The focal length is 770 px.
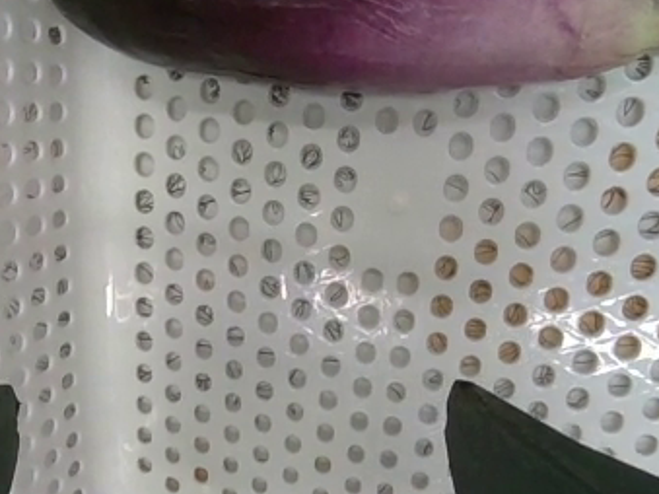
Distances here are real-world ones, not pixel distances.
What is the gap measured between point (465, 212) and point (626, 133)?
0.153 feet

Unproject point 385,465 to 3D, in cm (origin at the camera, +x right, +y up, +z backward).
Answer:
(1.8, -7.2, -25.0)

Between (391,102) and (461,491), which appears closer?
(461,491)

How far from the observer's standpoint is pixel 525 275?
23.4 centimetres

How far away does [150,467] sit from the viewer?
10.43 inches

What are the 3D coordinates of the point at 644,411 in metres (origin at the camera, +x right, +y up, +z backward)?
(0.092, -0.049, -0.233)

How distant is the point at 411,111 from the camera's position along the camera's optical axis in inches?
8.86

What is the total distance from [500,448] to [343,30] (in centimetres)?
10.7

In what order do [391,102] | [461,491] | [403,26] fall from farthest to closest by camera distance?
[391,102] → [403,26] → [461,491]

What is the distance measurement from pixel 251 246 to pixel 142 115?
5.3 cm

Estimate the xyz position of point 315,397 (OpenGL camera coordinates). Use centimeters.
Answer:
(-0.5, -4.9, -24.8)

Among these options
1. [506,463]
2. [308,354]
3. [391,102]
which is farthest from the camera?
[308,354]

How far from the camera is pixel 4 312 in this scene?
212mm

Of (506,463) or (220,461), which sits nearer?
(506,463)

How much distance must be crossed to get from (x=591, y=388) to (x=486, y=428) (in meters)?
0.12

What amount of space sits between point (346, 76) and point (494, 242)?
0.07 m

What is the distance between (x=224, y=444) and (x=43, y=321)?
0.07 meters

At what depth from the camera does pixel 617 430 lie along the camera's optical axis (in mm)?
236

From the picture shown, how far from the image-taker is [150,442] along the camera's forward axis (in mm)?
262

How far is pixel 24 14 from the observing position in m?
0.21

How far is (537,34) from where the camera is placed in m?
0.19

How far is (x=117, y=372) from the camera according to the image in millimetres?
257

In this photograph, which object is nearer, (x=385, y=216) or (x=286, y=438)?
(x=385, y=216)
